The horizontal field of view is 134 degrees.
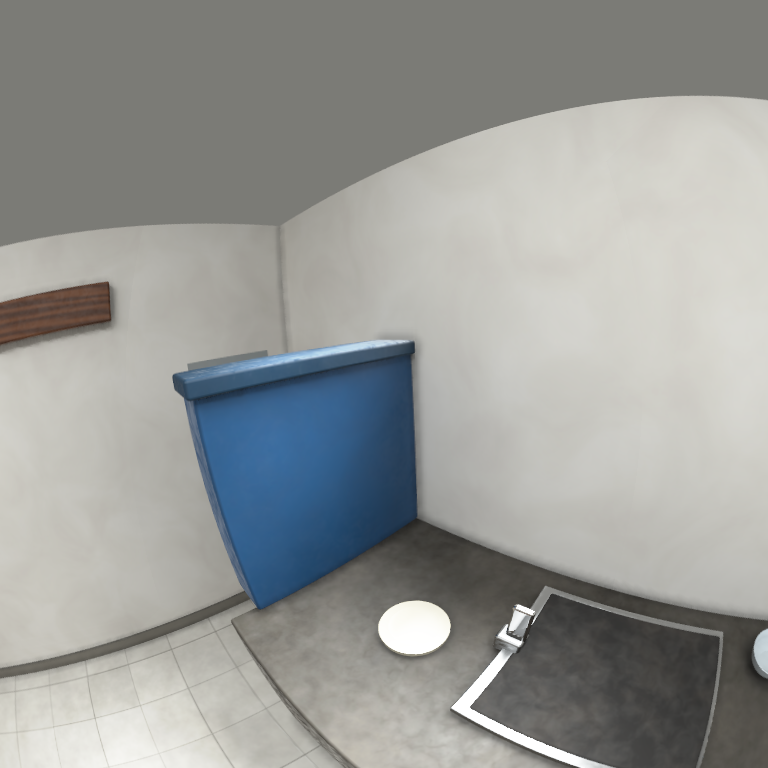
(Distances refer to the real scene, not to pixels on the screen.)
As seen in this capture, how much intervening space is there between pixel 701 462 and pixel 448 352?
837 mm

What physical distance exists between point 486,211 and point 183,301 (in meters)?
1.389

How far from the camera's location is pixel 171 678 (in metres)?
0.984

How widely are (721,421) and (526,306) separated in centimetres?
61.8

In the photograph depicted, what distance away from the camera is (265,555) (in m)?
0.816

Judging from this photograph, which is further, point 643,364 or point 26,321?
point 26,321

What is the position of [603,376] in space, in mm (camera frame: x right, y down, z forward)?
(560, -19, 711)

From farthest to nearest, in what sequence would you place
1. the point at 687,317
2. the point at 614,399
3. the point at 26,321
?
the point at 26,321 → the point at 614,399 → the point at 687,317

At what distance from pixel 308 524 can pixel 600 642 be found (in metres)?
0.916

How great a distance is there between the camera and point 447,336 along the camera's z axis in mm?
1044

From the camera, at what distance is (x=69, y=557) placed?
94.6 centimetres

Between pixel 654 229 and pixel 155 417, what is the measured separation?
6.530ft

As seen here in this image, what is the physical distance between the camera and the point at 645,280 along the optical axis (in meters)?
0.582

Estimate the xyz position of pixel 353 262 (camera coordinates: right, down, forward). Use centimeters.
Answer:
(-12.6, -50.2, 129.4)

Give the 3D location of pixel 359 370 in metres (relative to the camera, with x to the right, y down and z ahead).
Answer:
(-0.075, -0.041, 1.003)

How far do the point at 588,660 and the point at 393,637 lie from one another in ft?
1.721

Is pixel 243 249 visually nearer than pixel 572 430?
No

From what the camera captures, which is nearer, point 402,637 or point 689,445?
point 689,445

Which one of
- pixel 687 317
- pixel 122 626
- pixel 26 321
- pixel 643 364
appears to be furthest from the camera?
pixel 122 626

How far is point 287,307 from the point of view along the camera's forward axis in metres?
1.747

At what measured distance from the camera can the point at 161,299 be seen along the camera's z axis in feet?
4.225

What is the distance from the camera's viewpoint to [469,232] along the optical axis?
90.2 cm

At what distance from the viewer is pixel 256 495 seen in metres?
0.792
